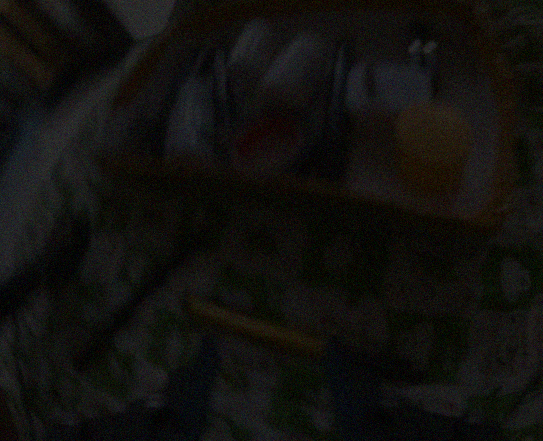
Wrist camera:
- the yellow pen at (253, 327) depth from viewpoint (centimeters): 13.7
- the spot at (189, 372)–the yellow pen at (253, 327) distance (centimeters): 5.4
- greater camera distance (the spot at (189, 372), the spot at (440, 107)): spot at (440, 107)
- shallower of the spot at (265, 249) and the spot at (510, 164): spot at (510, 164)
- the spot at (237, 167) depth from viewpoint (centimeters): 17.3
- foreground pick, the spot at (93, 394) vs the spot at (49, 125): spot at (93, 394)
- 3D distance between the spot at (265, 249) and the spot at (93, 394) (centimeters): 16.5
